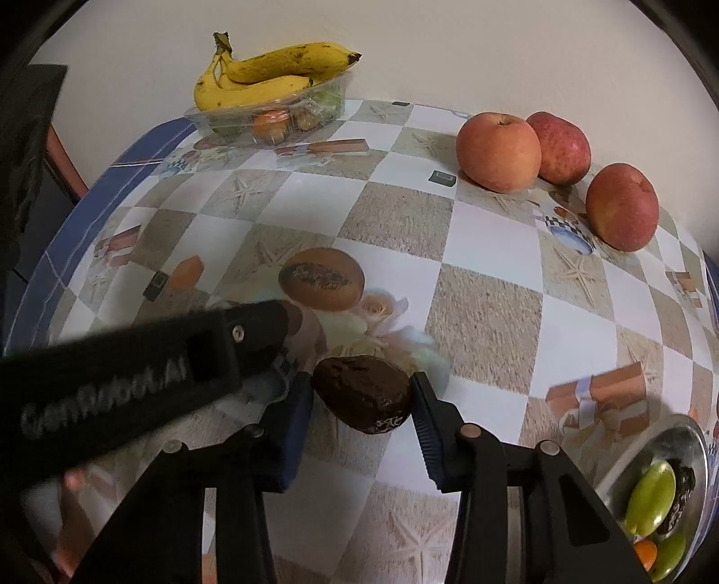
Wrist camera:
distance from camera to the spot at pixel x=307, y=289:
6.3 inches
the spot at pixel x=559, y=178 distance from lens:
7.4 inches
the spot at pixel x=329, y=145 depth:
9.3 inches
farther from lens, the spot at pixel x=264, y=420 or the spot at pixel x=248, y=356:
The spot at pixel x=248, y=356
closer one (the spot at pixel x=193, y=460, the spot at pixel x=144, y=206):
The spot at pixel x=193, y=460
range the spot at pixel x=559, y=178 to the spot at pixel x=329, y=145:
8.9 inches
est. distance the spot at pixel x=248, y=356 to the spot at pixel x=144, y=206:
9.9 inches
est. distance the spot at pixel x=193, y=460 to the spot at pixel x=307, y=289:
4.5 inches
